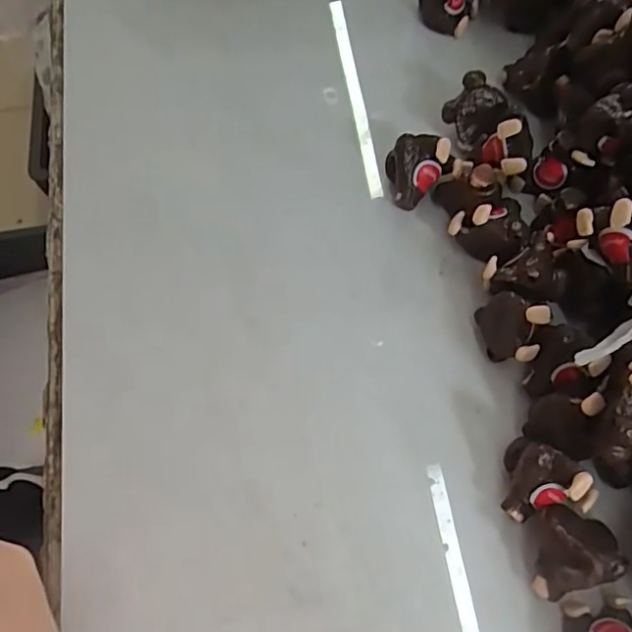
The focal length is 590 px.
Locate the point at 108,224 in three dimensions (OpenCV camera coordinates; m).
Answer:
(-0.077, -0.034, 0.227)

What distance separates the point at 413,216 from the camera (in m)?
0.208

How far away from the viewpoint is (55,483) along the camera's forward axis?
18.9 cm

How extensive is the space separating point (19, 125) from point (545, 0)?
1424mm

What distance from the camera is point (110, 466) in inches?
7.35

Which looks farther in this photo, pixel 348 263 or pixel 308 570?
pixel 348 263

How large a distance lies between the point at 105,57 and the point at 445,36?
145mm

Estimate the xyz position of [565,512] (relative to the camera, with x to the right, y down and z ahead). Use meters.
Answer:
(0.070, 0.055, 0.160)

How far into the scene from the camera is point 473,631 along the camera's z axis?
0.157 metres

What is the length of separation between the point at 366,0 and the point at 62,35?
13.2cm

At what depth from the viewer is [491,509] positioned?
0.556ft

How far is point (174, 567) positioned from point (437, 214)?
14.3cm

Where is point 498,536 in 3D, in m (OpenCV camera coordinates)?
(0.052, 0.063, 0.166)

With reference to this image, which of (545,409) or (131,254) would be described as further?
(131,254)

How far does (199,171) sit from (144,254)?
0.133ft

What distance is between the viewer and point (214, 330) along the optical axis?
199 millimetres

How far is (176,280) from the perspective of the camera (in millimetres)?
209

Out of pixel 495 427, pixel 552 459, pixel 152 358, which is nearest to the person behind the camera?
pixel 552 459

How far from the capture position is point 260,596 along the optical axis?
166 millimetres

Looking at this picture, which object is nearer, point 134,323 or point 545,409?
point 545,409

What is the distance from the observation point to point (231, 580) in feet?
0.555

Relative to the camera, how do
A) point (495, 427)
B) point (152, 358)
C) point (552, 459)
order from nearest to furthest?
point (552, 459), point (495, 427), point (152, 358)

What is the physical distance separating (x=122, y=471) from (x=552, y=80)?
0.640 feet
